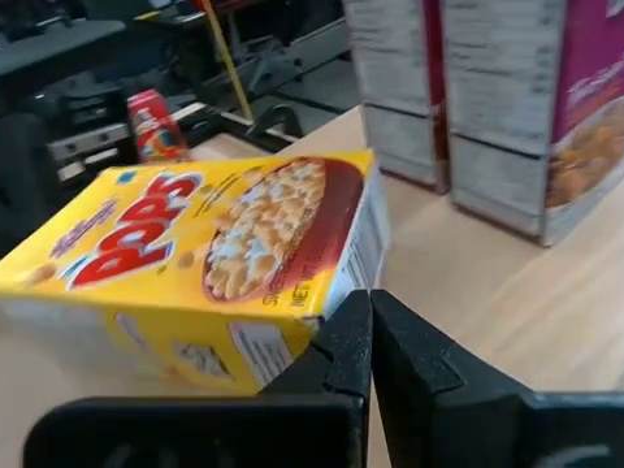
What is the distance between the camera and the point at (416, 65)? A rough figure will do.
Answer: Somewhere near 6 inches.
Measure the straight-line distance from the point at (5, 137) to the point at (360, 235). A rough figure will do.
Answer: The distance is about 8 inches.
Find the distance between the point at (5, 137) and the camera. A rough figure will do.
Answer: The depth is 8 inches.
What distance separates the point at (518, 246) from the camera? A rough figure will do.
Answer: 6 inches from the camera.
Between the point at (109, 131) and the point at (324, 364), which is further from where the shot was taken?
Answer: The point at (109, 131) is further away.
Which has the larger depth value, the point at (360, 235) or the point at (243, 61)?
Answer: The point at (243, 61) is farther.
